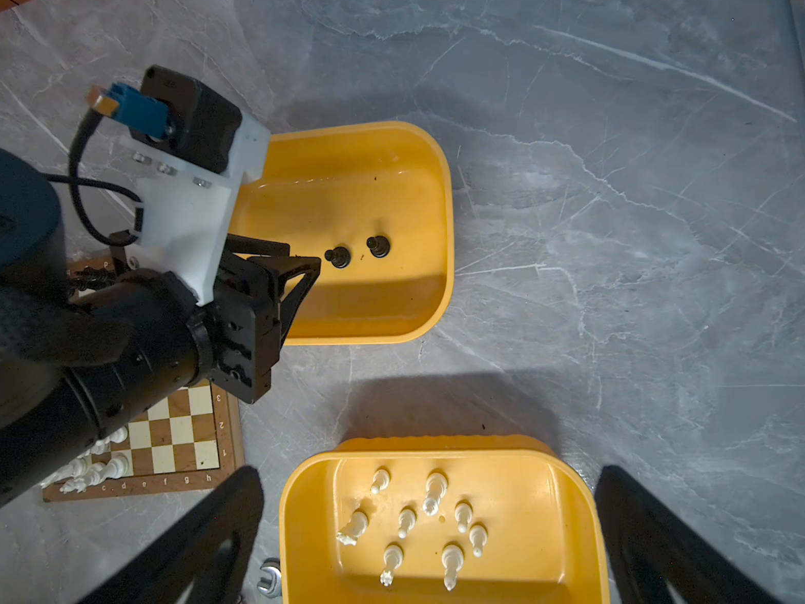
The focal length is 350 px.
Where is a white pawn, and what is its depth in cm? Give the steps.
Pixel: (437, 483)
Edge pixels: (431, 515), (439, 472)
Size in pixels = √((439 − 431)² + (515 − 472)²) = 44 px
Actual size ≈ 3.9 cm
Depth = focal length × actual size ÷ size in pixels = 350 × 3.9 ÷ 44 = 31.0 cm
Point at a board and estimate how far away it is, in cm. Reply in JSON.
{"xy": [184, 448], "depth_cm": 35.1}
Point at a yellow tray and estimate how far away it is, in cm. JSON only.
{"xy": [543, 562], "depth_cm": 30.1}
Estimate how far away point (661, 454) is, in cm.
29.2
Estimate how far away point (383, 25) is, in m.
0.348
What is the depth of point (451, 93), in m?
0.333
